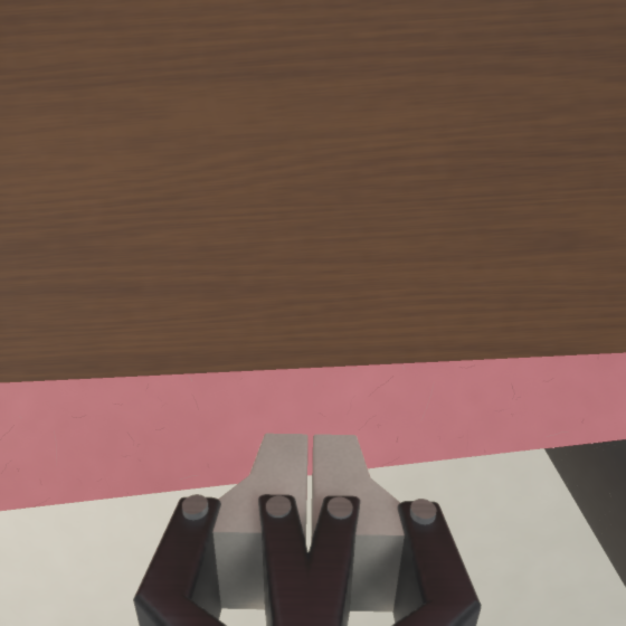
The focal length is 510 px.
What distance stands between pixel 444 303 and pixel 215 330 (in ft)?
0.293

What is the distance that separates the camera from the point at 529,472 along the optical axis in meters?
1.468

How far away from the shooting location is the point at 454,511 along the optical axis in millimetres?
1539

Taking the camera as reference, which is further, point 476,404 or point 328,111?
point 476,404

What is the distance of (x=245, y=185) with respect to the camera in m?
0.174

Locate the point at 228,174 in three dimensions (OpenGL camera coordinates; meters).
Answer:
(-0.029, 0.047, -0.173)

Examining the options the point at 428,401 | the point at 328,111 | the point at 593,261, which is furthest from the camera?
the point at 428,401

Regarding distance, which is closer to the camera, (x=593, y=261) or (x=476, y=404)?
(x=593, y=261)

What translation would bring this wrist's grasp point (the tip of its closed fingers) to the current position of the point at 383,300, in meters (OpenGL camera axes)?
(0.028, 0.042, -0.075)

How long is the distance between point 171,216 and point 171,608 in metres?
0.133

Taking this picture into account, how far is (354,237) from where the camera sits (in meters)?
0.182

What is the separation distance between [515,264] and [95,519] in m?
1.699

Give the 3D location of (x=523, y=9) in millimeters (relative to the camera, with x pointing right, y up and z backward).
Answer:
(63, 90, -151)

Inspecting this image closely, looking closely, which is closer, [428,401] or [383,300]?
[383,300]

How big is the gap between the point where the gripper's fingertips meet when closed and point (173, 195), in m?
0.108

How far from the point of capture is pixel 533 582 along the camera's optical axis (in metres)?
1.678

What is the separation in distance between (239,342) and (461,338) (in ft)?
0.287

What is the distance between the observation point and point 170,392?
0.214 m

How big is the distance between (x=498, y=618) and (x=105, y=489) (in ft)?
6.413

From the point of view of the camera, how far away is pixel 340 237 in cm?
18.2

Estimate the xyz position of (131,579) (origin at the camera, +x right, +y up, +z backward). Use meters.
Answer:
(-0.604, -0.886, -1.688)

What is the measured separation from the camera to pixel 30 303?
0.195 metres

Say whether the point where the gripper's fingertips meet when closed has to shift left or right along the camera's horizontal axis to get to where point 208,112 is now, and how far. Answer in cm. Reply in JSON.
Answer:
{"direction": "left", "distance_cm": 3.3}

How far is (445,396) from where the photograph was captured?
0.701 feet

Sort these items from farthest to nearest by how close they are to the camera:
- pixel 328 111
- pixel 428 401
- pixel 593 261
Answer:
1. pixel 428 401
2. pixel 593 261
3. pixel 328 111

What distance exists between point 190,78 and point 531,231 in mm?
126
